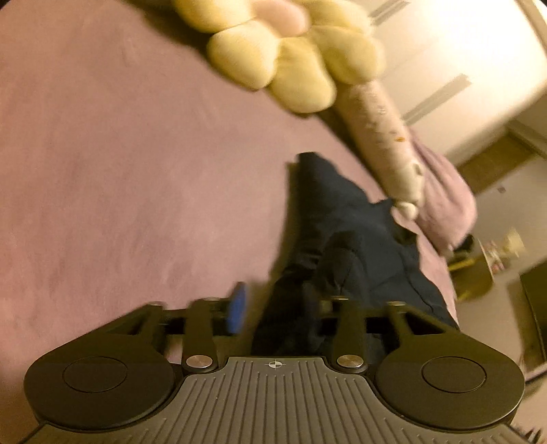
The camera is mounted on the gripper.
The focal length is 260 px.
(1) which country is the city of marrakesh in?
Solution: morocco
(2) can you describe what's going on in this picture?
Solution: a black gripper is reaching over a dark navy piece of clothing on a mauve-pink cover. some puffy yellow shapes sit along the top, and the background on the right is blurry.
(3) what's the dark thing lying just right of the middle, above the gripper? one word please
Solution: clothing
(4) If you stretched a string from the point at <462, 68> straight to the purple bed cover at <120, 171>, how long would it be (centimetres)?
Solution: 232.4
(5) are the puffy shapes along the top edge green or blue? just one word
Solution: yellow
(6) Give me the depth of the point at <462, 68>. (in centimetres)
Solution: 131.9
